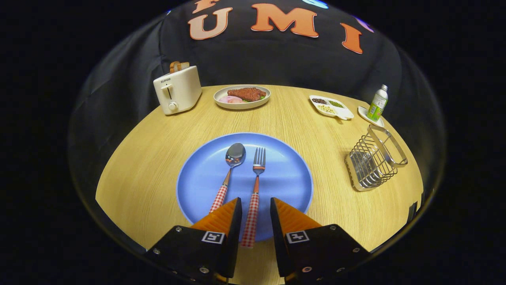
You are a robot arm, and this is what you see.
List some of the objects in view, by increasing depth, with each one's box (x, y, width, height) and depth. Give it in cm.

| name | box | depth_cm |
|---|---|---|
| blue plate | [176, 133, 137, 108] | 20.1 |
| spoon with checkered handle | [210, 143, 36, 70] | 22.1 |
| white toaster | [153, 66, 49, 49] | 30.5 |
| white divided tray | [309, 95, 45, 25] | 35.2 |
| brown meat | [227, 87, 39, 15] | 40.5 |
| white oval plate | [213, 85, 58, 25] | 43.5 |

